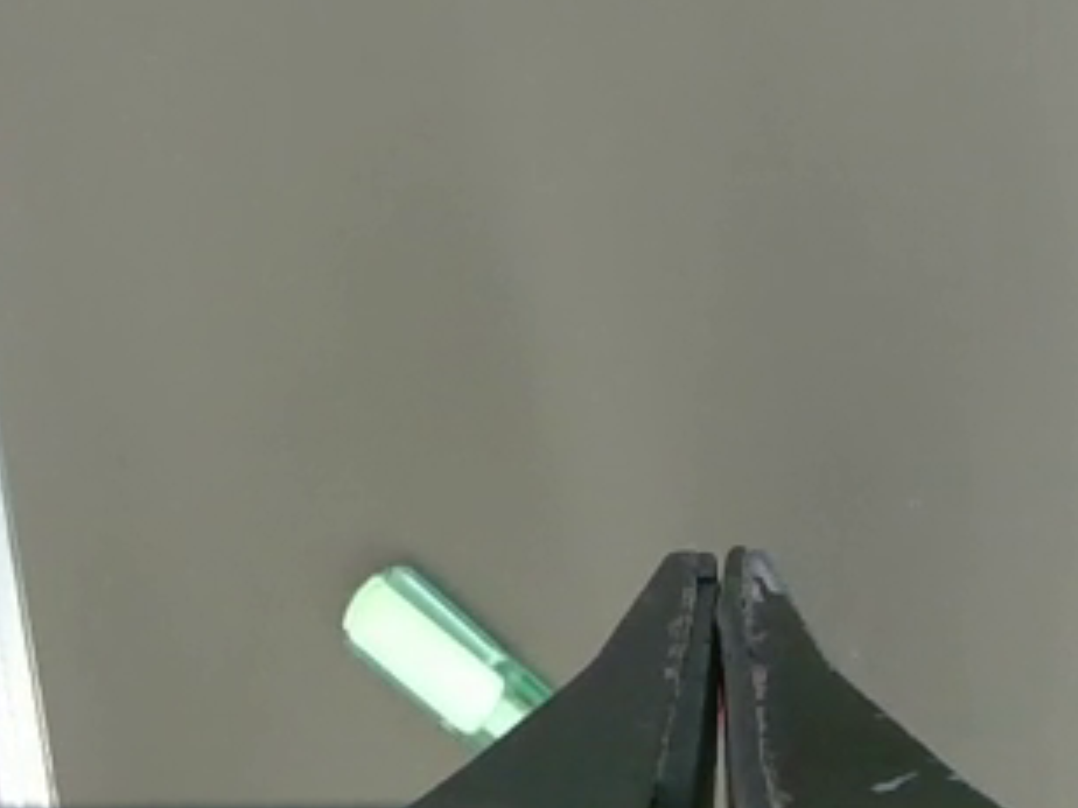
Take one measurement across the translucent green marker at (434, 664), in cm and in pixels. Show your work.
Real span ≈ 2.6 cm
Edge pixels: (409, 695), (472, 621)
Span in the image = √((472 − 409)² + (695 − 621)²) = 97 px
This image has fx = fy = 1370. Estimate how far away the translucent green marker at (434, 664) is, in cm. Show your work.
Distance = focal length × real span / span in the image = 1370 × 2.6 / 97 = 36.7 cm
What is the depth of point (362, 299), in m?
0.381
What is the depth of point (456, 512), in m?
0.373
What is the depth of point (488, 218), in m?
0.371
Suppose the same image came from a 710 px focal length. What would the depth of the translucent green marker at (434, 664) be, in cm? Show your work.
Distance = focal length × real span / span in the image = 710 × 2.6 / 97 = 19.0 cm
